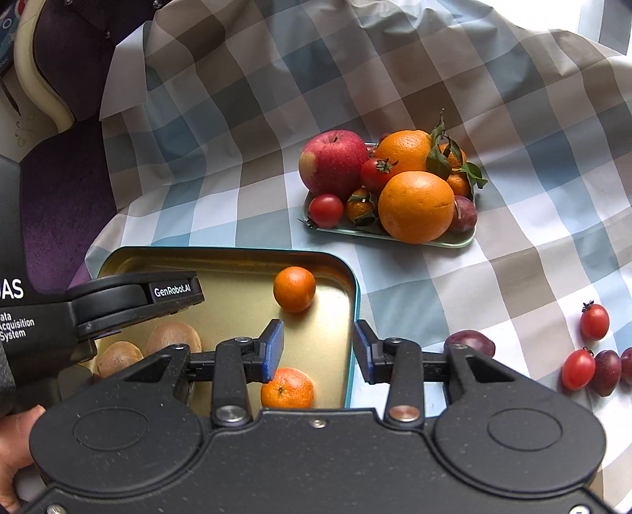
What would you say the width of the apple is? 64mm
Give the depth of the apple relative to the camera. 273mm
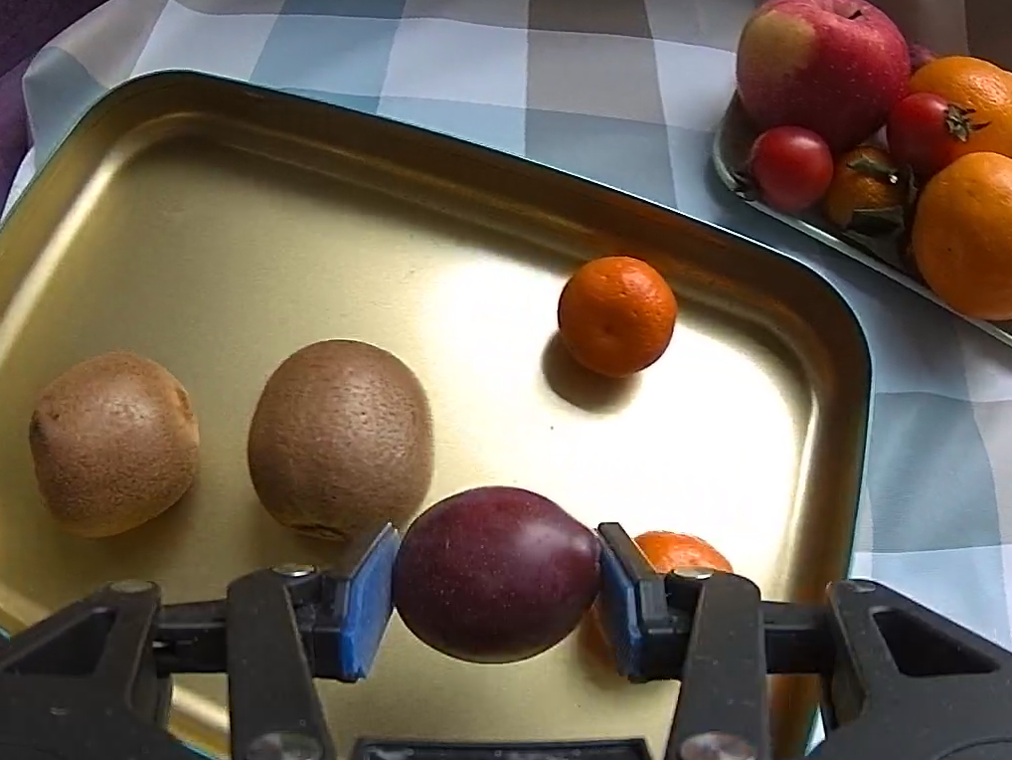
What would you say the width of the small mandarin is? 38mm
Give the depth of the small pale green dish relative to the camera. 301mm
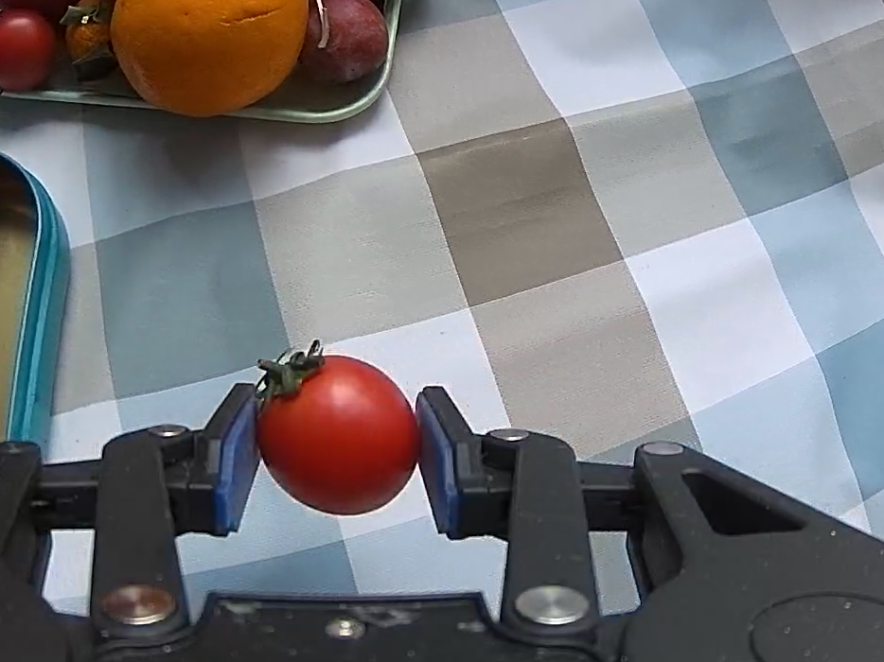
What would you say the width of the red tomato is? 31mm
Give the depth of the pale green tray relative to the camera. 278mm
